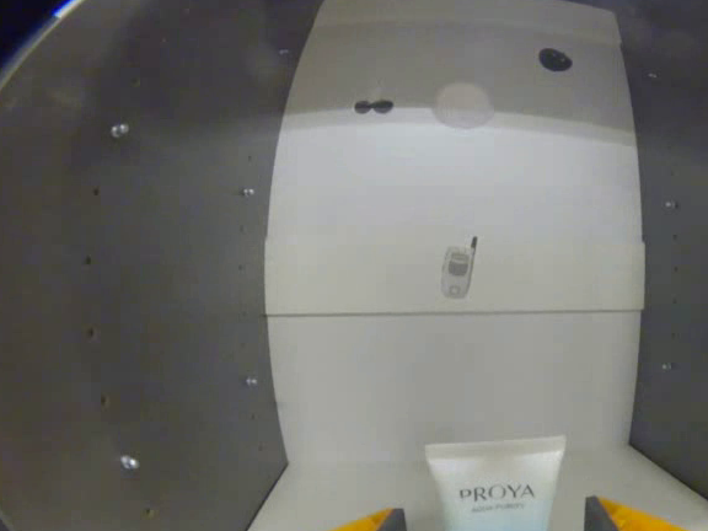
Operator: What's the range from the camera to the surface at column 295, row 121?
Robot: The depth is 0.416 m.
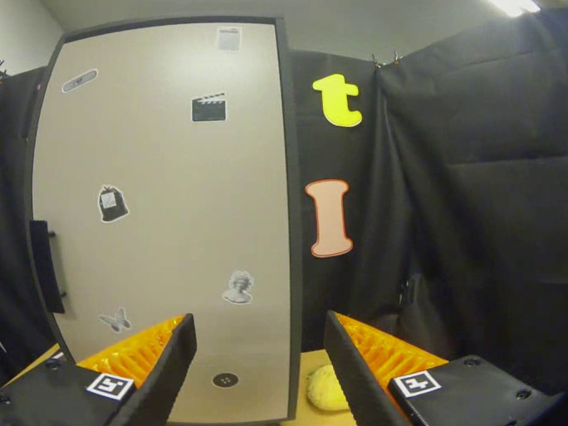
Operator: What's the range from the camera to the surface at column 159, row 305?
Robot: The depth is 0.310 m.
